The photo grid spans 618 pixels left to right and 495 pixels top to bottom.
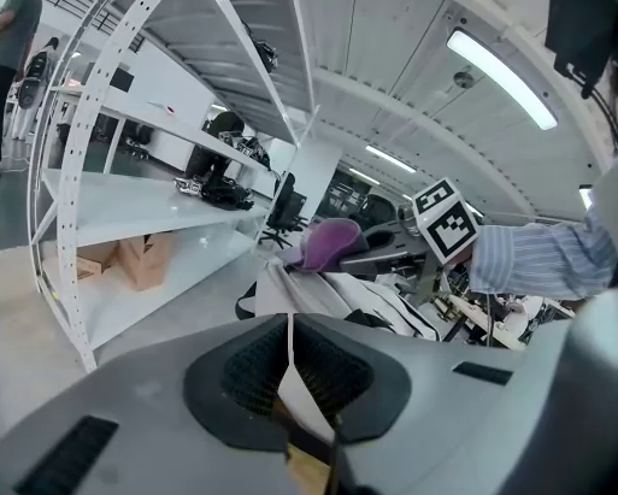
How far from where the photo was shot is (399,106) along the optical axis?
84.41 inches

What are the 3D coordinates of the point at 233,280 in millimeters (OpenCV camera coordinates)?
(-669, 302, 1538)

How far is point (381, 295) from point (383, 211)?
738 mm

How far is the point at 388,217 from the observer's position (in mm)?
1057

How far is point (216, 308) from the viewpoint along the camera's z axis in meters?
1.145

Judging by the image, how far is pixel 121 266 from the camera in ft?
2.401

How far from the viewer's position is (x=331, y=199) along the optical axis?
5.168 m

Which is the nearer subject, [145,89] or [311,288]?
[311,288]

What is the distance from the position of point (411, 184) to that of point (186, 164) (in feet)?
19.421

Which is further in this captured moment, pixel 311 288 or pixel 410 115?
pixel 410 115

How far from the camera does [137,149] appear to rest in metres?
2.515

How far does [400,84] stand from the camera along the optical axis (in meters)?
1.797

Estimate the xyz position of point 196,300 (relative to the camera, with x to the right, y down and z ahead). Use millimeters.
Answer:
(-746, 379, 1089)

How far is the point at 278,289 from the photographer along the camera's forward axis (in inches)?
11.71

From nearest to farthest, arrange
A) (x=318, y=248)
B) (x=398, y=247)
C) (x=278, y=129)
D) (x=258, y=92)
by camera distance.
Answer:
(x=398, y=247), (x=318, y=248), (x=258, y=92), (x=278, y=129)

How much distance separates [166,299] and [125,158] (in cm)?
340.9

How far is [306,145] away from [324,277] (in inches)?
226.24

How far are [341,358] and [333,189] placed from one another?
5.393 meters

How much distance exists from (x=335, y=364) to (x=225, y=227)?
2336 mm

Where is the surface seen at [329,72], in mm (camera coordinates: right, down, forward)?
(398, -2652, 2077)

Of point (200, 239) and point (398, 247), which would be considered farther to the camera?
point (200, 239)

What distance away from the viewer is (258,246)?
8.403 feet

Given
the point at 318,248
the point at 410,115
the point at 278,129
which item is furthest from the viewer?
the point at 410,115
